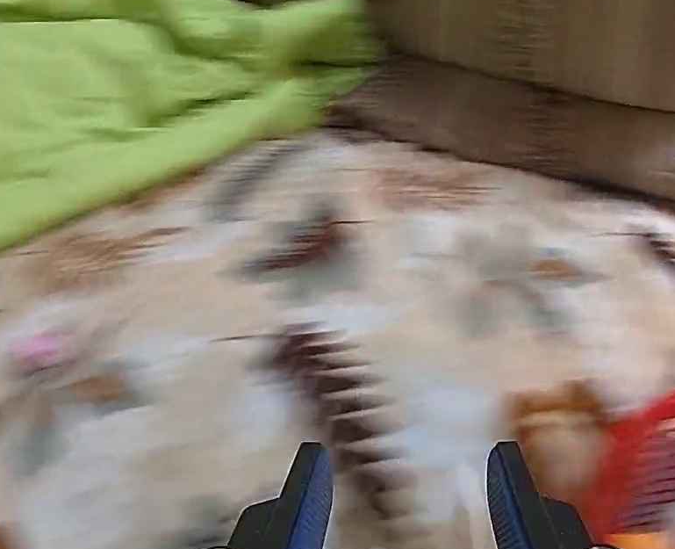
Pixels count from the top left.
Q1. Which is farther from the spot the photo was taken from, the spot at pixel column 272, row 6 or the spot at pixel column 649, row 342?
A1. spot at pixel column 272, row 6

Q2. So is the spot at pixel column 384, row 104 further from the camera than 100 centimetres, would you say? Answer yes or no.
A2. No

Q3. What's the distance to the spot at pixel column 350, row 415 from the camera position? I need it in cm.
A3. 30.7

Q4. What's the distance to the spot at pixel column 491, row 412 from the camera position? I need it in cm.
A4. 30.6

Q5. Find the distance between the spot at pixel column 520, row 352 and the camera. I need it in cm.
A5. 35.0

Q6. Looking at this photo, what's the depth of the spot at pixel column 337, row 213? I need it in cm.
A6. 53.1

